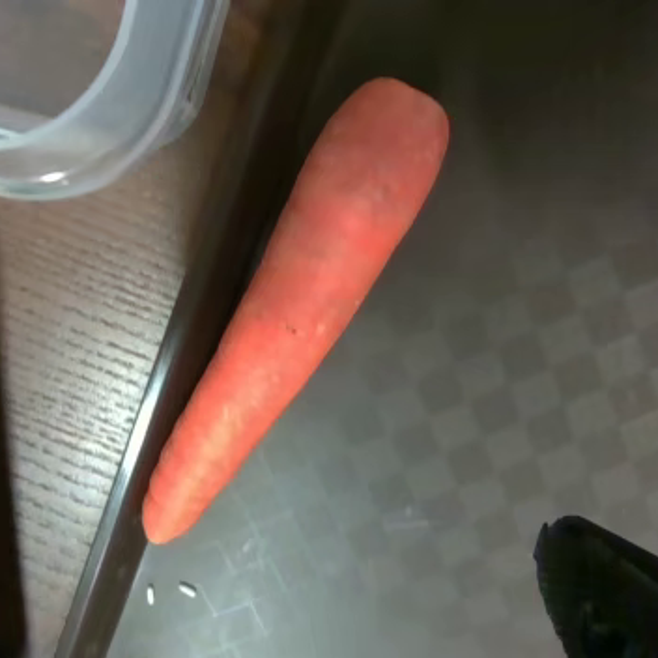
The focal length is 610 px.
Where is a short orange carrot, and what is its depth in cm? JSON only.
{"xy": [367, 178], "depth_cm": 13.6}
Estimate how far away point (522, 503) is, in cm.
18.5
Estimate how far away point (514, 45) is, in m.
0.155
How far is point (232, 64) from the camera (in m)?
0.159
